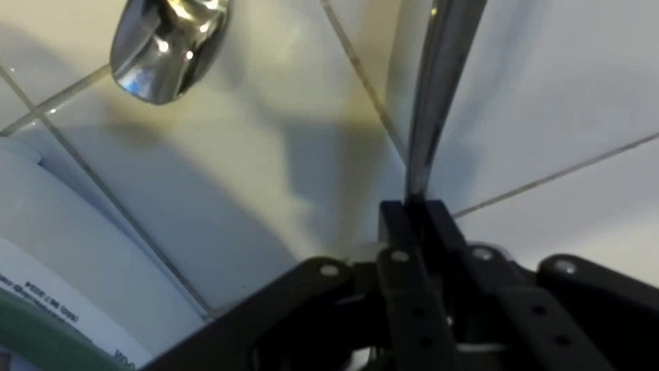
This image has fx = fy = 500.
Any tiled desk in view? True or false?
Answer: true
